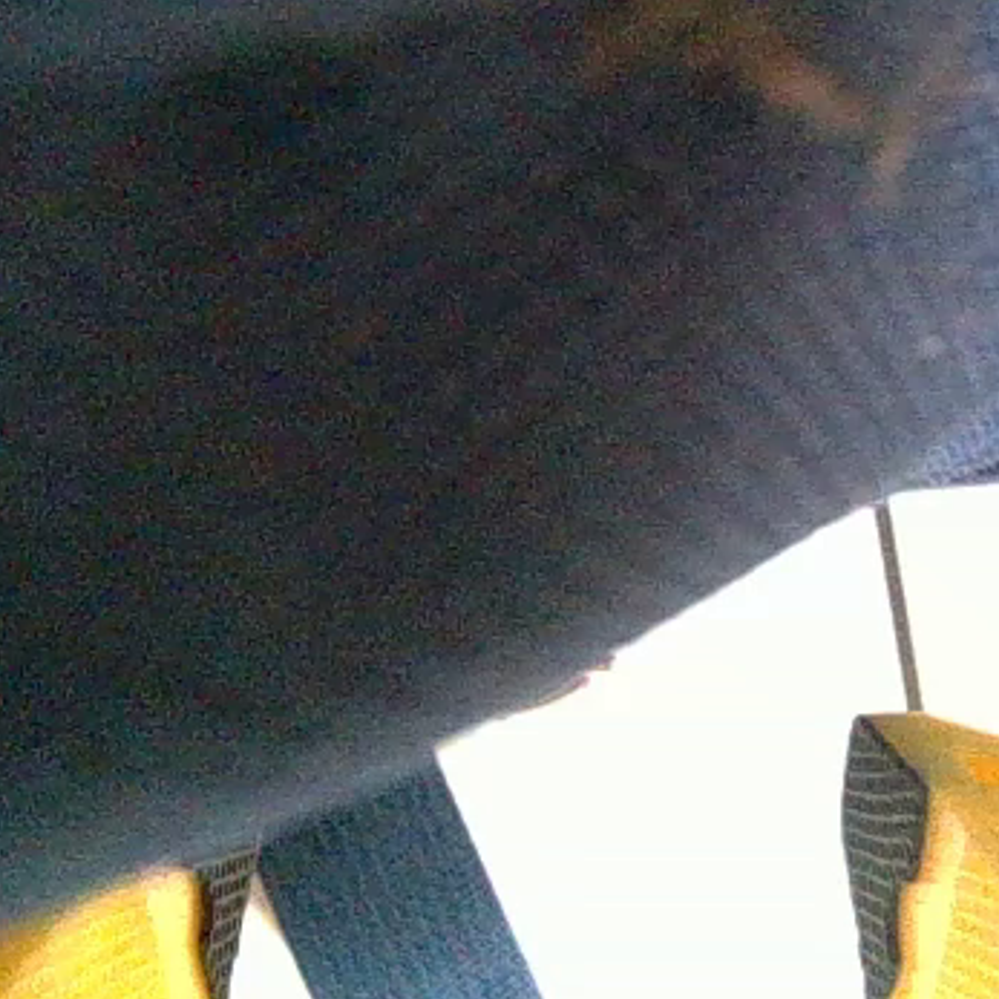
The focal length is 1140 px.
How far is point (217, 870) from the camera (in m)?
0.084
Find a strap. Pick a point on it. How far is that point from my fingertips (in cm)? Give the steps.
Where the fingertips would meet: pixel (550, 764), depth ≈ 9.4 cm
Strap: pixel (398, 919), depth ≈ 13.3 cm
Forward = object depth - fingertip depth = 13.3 - 9.4 = 3.9 cm
Right of the fingertips ≈ -1.7 cm
Down from the fingertips ≈ 3.3 cm
Distance = √(forward² + right² + down²) = √(3.9² + (-1.7)² + 3.3²) = 5.4 cm
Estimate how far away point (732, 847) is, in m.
0.149
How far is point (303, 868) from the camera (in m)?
0.130
